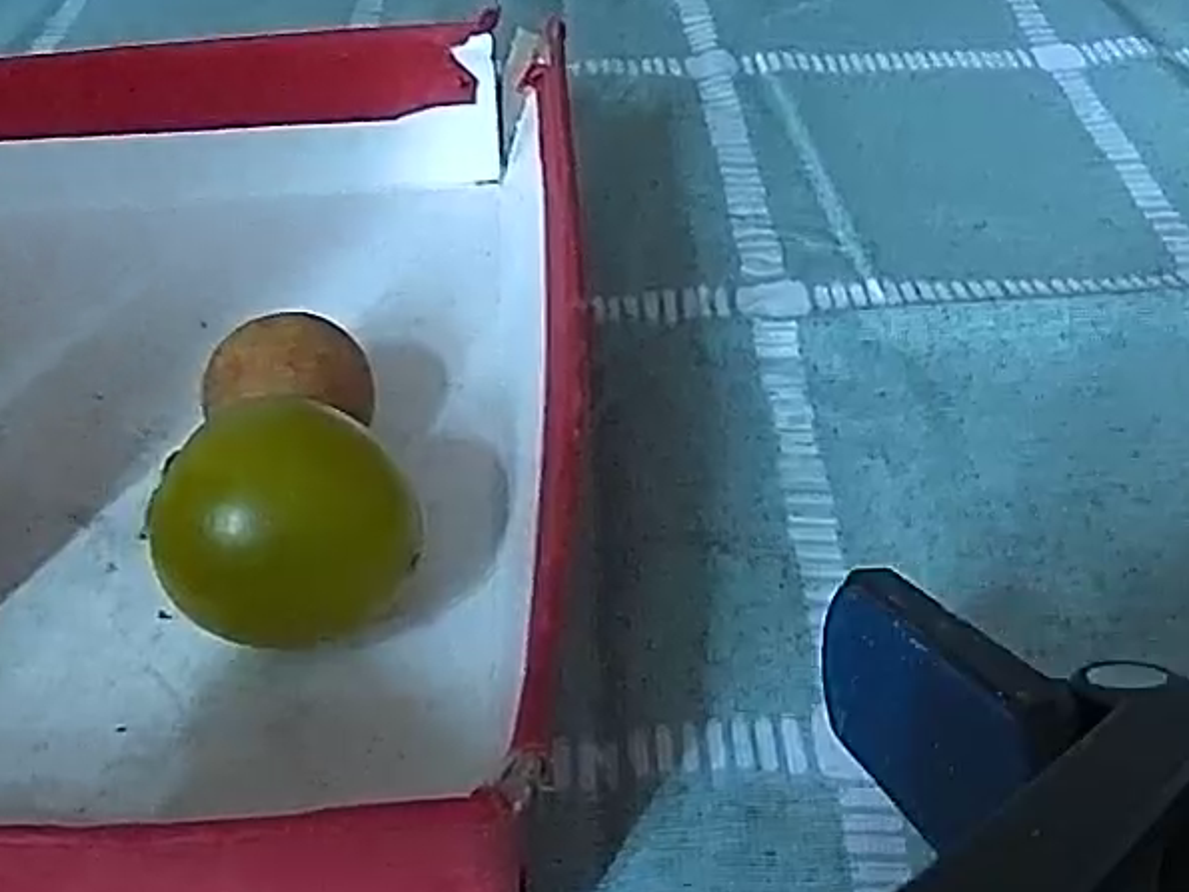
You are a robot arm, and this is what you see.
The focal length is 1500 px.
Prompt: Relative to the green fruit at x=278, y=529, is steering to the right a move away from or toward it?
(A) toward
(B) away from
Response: (B)

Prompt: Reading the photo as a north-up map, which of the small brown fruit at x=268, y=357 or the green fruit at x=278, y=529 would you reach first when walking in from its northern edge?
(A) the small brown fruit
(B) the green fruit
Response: (A)

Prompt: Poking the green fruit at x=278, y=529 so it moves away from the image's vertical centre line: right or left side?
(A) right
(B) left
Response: (A)

